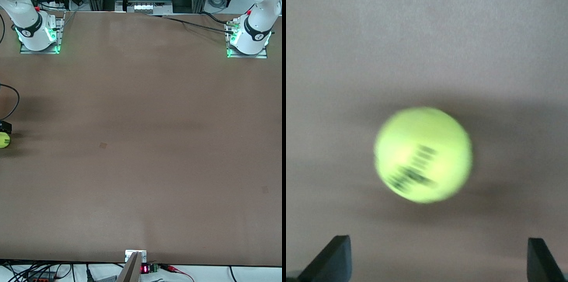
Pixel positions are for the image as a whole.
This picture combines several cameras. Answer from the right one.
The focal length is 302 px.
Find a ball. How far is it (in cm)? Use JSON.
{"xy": [423, 154], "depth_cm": 18.2}
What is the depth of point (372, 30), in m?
0.230
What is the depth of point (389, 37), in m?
0.232
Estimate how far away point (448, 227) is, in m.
0.271
